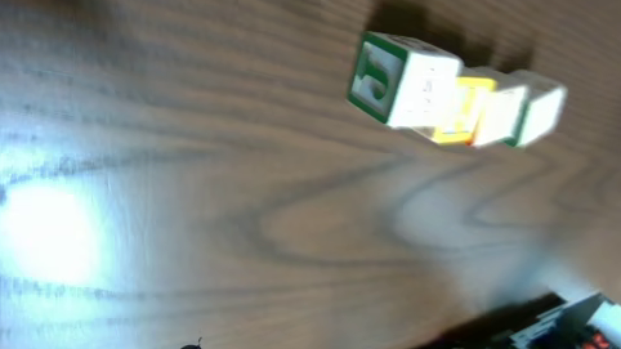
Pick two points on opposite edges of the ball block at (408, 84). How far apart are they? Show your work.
Physical size ≈ 4.3 cm
Endpoints: (355, 71), (453, 95)
Size in the image = √((453 − 355)² + (95 − 71)²) = 101 px
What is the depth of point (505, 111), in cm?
21.0
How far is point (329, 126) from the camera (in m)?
0.190
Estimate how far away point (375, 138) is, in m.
0.212
